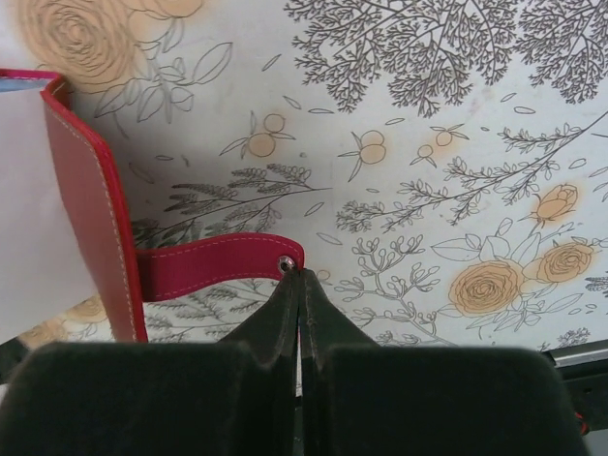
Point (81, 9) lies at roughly 0.133 m from the camera.
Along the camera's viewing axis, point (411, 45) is 0.141 m out.
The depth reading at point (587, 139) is 0.161 m.
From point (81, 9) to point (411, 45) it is 0.120 m.
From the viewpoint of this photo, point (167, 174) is 0.168 m away.
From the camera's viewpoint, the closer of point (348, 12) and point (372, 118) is point (348, 12).
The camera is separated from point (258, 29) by 0.138 m.
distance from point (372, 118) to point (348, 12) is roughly 0.040 m
